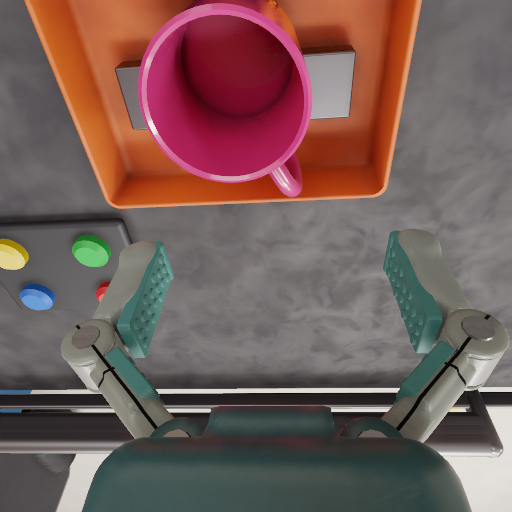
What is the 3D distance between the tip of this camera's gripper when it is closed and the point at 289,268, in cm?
28.7

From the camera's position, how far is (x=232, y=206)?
35.3cm

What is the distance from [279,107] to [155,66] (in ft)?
0.30

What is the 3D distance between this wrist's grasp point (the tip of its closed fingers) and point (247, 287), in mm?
310

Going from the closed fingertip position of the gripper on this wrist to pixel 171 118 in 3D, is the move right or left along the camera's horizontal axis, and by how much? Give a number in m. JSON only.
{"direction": "left", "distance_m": 0.055}

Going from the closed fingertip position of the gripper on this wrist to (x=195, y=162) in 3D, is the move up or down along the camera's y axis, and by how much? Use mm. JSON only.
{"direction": "up", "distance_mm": 52}

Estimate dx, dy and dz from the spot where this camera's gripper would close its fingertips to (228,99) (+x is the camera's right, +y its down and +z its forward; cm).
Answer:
(-2.5, -10.9, 13.9)

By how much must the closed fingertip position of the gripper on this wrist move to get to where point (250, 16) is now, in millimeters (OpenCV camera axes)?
(-8, -101, 37)

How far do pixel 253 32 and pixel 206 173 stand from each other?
0.10 meters

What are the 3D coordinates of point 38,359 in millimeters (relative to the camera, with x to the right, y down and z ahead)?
(-323, 154, 546)

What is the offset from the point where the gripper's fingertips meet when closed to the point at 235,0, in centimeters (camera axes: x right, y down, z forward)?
(-1.5, -11.4, 4.5)

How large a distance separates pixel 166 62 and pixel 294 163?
0.10 meters

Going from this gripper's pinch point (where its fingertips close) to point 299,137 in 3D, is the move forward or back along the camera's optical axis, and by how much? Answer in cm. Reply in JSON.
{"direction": "forward", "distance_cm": 7.1}

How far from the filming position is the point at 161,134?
19.7 cm

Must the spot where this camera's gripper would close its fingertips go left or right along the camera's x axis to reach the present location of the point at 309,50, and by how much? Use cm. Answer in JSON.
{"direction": "right", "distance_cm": 3.0}

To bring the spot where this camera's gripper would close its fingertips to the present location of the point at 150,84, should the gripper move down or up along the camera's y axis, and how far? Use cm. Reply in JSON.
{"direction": "up", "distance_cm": 8.5}

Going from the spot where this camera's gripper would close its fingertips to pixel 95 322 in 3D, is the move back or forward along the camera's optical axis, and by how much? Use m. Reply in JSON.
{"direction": "back", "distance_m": 0.027}

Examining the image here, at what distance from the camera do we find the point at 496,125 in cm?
29.3

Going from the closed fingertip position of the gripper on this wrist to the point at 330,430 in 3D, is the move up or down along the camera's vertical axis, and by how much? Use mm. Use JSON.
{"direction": "down", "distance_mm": 30}

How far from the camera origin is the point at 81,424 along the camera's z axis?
56.4cm
